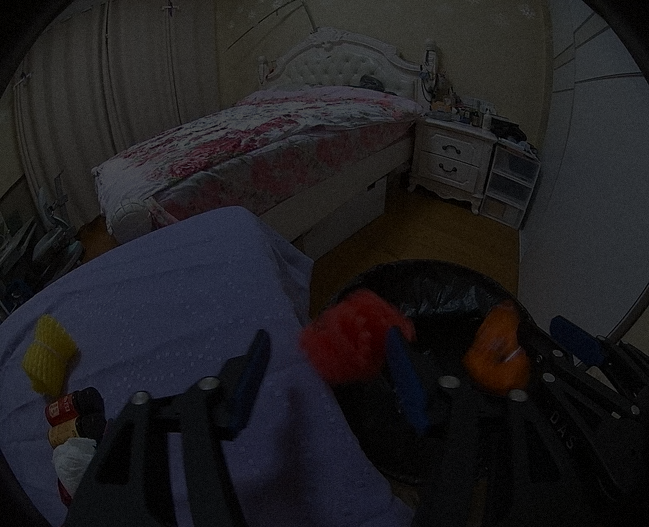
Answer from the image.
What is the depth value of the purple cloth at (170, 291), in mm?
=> 188
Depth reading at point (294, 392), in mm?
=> 128
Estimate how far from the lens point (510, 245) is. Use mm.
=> 1212
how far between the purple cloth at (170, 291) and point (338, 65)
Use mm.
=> 2286
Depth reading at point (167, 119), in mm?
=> 1921
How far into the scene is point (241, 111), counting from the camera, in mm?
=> 1412
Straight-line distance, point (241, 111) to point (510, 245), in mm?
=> 1982
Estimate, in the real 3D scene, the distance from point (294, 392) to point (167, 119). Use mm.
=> 3045
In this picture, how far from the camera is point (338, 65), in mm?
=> 1588
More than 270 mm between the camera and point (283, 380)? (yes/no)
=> No.
